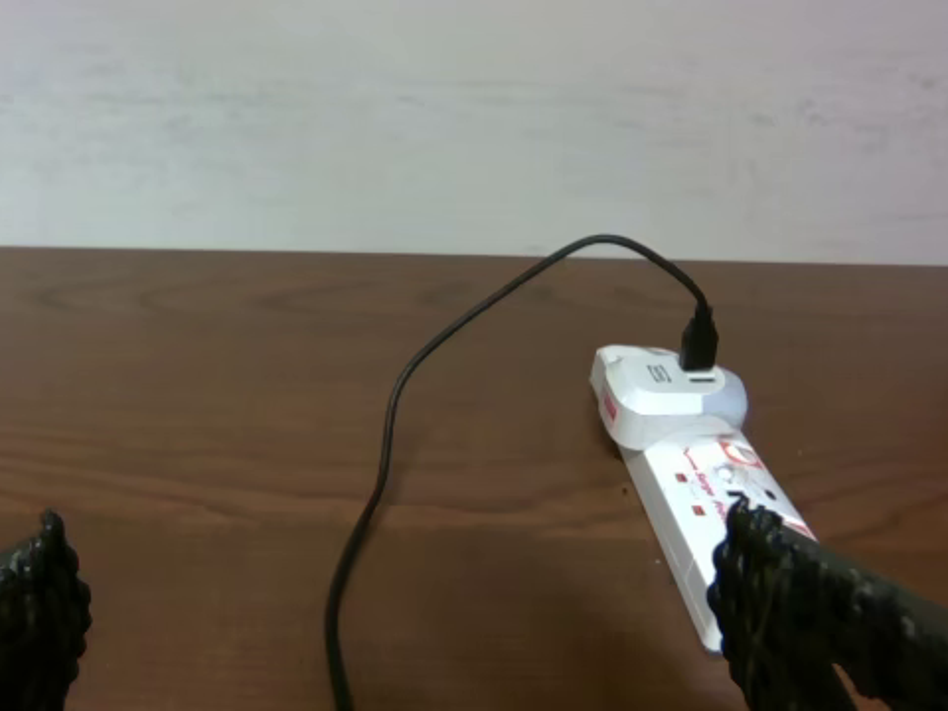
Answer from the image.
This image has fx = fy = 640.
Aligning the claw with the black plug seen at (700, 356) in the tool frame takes 16cm to the right and 7cm down.
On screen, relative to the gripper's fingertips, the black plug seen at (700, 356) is higher.
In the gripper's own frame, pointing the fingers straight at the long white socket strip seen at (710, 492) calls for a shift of 15cm to the right and 11cm down.
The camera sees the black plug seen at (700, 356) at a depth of 33cm.
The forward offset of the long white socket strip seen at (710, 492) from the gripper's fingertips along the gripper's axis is 17cm.
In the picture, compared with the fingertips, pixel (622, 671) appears lower.
